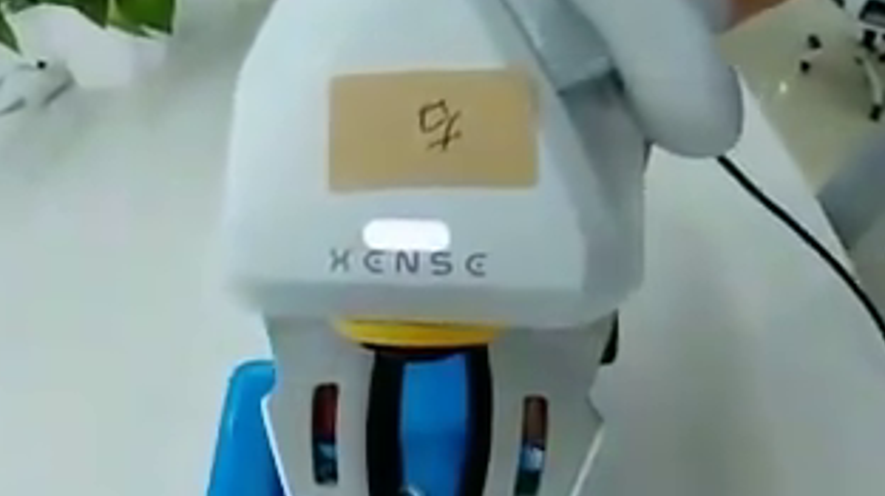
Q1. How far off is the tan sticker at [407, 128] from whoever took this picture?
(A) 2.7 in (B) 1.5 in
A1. (A)

